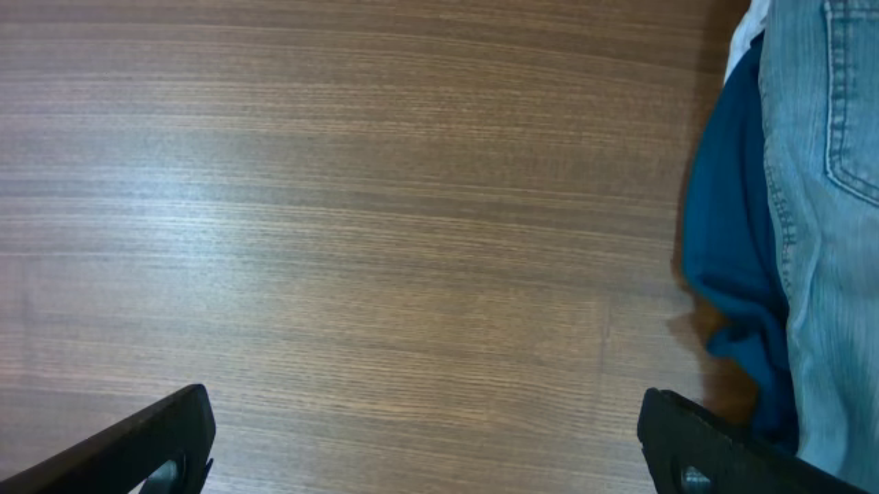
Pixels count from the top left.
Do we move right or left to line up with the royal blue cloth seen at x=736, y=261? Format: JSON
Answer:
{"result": "right"}
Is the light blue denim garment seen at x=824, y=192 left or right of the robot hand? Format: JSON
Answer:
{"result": "right"}
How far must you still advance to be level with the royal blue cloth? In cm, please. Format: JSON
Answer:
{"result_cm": 19.2}
